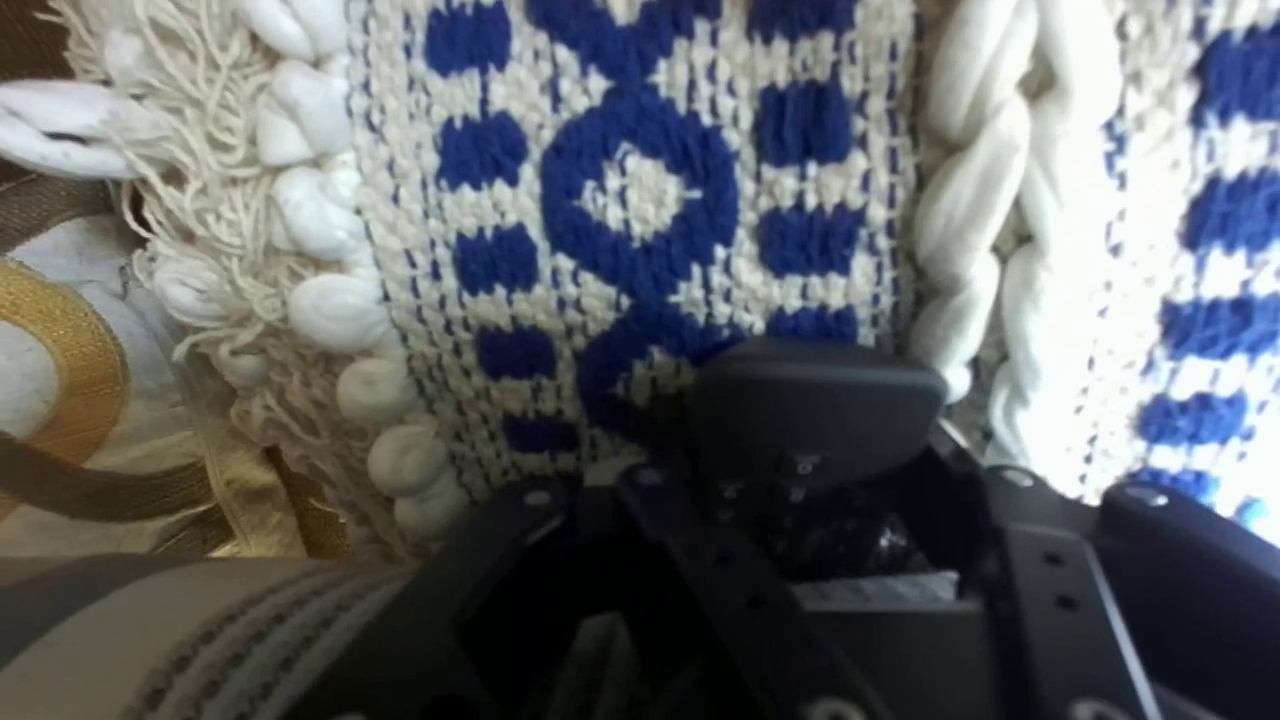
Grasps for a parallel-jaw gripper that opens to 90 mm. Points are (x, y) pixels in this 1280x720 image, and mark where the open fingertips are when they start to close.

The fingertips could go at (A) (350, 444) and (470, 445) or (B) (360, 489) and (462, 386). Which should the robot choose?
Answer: A

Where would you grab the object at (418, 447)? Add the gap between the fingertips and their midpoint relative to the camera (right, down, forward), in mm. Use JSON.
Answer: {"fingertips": [[350, 448], [471, 443]], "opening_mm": 35, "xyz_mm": [-58, 21, 182]}

